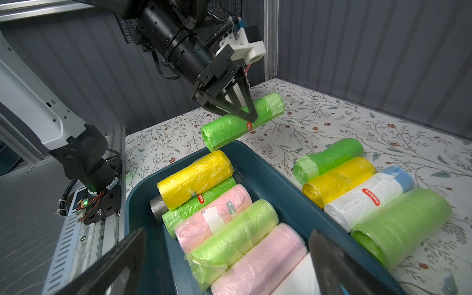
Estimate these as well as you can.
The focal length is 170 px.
On the wrist cam picture, the bright green roll at column 213, row 256 is away from where the fingers aim, vertically, by 128 mm down.
Judging by eye, the yellow roll at column 187, row 183 is 284 mm from the camera.
Looking down the gripper's axis, the fingertips are behind the bright green roll at column 213, row 256 by 69 mm.
The yellow roll at column 187, row 183 lies to the gripper's left.
